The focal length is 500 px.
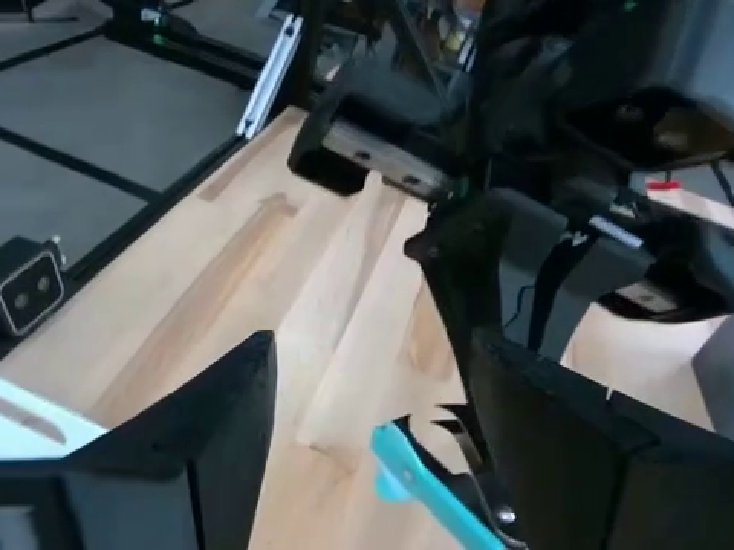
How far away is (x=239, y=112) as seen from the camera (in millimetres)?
595

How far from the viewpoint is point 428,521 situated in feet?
0.972

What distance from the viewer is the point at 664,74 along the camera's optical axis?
0.410 feet

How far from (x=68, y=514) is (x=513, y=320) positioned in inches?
5.41

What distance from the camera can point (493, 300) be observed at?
6.24 inches

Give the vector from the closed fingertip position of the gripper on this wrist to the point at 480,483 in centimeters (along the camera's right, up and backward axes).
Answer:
(2.6, -3.7, -2.4)

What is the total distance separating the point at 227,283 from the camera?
0.392 m

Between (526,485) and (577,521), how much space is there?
0.014 metres

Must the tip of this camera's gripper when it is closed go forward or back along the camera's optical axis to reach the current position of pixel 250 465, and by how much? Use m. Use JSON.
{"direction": "back", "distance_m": 0.027}

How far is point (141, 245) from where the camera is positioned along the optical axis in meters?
0.398

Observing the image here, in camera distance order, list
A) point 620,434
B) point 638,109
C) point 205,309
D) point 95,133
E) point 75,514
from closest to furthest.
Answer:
point 75,514 → point 620,434 → point 638,109 → point 205,309 → point 95,133

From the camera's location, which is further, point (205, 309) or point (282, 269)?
point (282, 269)

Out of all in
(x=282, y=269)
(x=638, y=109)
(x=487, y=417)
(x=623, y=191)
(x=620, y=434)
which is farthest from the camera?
(x=282, y=269)

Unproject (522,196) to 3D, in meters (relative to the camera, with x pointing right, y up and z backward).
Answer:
(0.048, 0.024, -0.157)

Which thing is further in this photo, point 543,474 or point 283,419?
point 283,419

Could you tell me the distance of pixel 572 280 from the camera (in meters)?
0.158

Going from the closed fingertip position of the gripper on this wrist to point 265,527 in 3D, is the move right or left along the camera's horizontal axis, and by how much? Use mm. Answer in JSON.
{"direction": "left", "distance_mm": 60}

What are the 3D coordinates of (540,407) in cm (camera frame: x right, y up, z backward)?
(2.7, -2.1, -7.9)

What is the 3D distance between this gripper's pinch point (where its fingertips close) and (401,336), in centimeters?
29.2

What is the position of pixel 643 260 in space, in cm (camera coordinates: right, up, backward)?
(9.1, 0.5, -16.9)

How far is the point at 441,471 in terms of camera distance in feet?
0.457

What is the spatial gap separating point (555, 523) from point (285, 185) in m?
0.466

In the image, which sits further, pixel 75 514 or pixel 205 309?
pixel 205 309

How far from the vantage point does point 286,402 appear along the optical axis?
33.0 cm

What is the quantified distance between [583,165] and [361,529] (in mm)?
229

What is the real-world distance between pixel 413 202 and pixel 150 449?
50.2cm

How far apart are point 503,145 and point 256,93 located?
474mm
